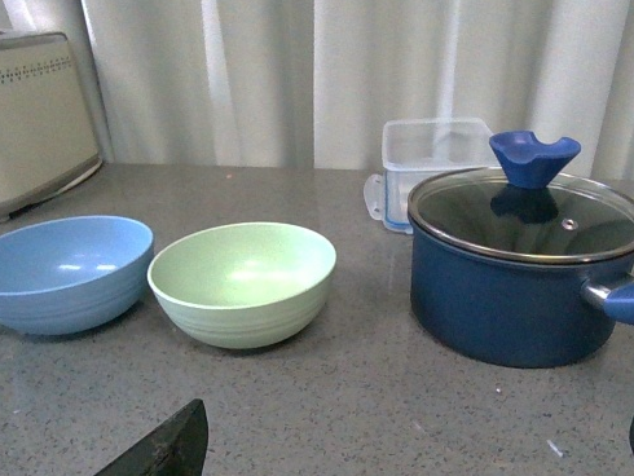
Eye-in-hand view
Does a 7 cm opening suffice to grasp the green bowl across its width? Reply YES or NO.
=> NO.
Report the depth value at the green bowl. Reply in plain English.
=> Its depth is about 42.4 cm.
